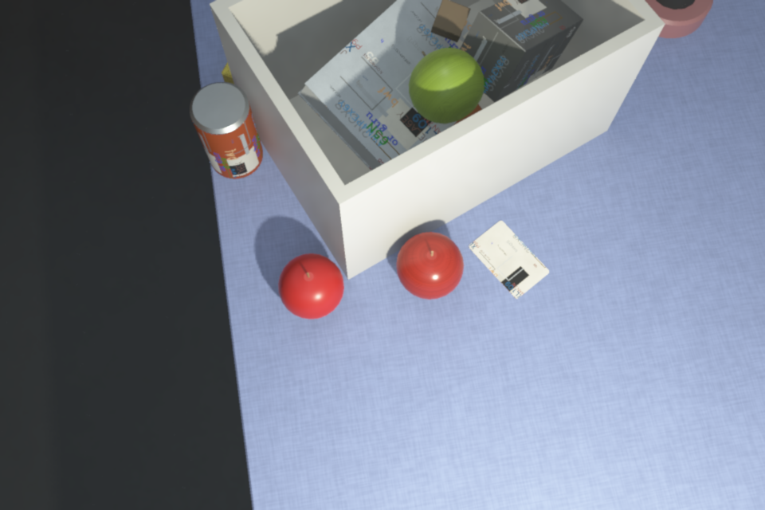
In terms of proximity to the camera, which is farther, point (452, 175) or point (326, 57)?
point (326, 57)

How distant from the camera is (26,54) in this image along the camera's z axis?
6.575 feet

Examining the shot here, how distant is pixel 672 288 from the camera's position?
94.7cm

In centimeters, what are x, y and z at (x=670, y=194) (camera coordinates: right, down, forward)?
(35.3, -7.4, 98.9)

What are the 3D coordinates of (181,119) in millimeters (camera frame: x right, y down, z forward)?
(-484, -327, 1943)

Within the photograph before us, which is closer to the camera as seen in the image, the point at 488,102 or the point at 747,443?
the point at 747,443

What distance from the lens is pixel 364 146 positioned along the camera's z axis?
844 mm

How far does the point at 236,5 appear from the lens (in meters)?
0.822

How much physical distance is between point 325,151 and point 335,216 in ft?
0.754

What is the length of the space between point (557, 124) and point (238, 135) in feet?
1.161

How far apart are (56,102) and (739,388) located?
5.488 ft

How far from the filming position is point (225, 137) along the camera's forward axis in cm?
89.1

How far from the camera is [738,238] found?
0.969m

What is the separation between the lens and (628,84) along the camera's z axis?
91.1 cm

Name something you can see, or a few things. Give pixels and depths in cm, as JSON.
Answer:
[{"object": "block", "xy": [450, 20], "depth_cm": 86.6}, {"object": "card", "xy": [508, 259], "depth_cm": 95.8}]

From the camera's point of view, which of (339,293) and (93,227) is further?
(93,227)

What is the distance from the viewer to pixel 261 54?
3.003 feet

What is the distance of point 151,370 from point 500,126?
117.6 centimetres
